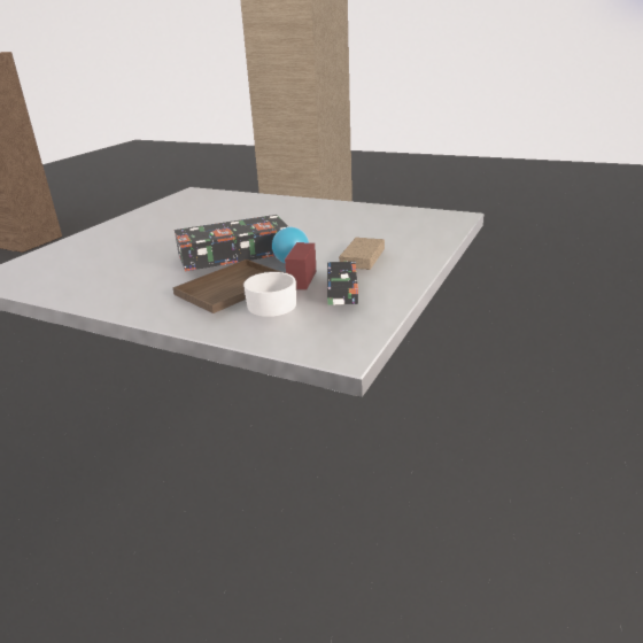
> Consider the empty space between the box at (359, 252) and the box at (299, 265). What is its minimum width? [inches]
around 1.7 inches
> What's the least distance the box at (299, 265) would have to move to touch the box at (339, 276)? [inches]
around 0.9 inches
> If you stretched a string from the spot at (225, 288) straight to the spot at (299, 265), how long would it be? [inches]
around 5.2 inches
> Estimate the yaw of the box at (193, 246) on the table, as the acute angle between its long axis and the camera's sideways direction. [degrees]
around 20°
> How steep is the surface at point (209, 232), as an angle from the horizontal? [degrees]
around 0°
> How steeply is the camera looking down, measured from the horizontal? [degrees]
around 28°
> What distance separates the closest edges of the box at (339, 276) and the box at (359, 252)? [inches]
around 1.1 inches
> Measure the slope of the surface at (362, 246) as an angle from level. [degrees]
around 0°
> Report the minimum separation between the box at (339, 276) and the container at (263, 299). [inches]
around 1.9 inches
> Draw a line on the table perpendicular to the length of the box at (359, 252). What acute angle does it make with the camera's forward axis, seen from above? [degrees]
around 71°
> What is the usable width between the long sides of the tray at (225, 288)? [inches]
around 4.1 inches
